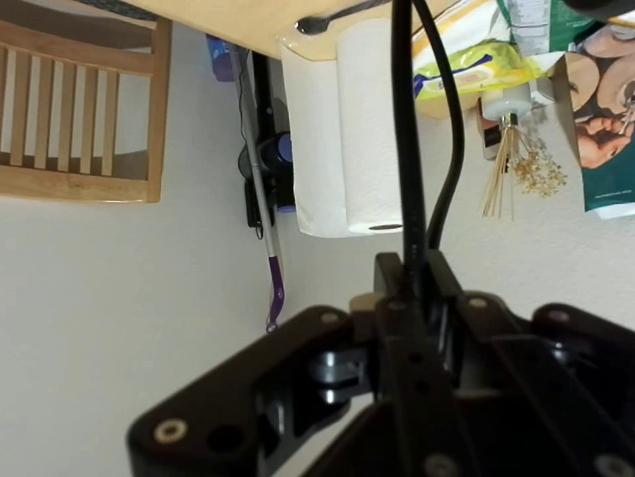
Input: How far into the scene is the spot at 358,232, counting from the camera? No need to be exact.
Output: The depth is 27 inches.
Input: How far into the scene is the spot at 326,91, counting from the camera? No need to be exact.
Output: The depth is 29 inches.
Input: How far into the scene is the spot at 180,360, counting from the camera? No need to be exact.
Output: The depth is 50 inches.
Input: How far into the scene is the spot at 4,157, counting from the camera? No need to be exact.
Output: The depth is 42 inches.
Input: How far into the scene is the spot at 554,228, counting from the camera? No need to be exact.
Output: The depth is 33 inches.
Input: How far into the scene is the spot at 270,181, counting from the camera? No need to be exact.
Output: The depth is 55 inches.
